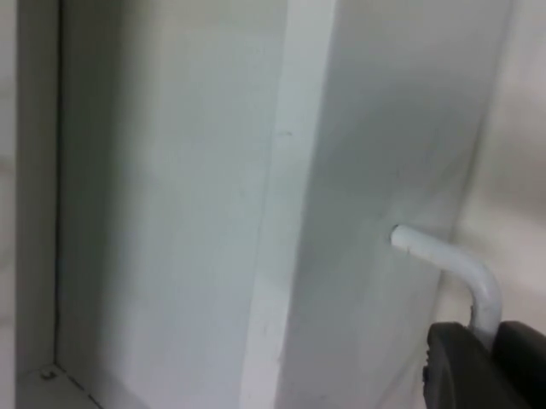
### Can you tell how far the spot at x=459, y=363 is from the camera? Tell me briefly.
Somewhere near 9.6 centimetres.

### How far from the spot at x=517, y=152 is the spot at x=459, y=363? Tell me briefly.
The distance is about 8.9 centimetres.

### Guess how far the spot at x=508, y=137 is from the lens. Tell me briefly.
Its depth is about 16.2 centimetres.

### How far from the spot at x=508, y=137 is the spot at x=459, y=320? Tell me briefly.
About 6.1 centimetres apart.

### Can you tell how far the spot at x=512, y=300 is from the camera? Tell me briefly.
Close to 16.7 centimetres.

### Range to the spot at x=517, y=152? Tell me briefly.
About 16.1 centimetres from the camera.

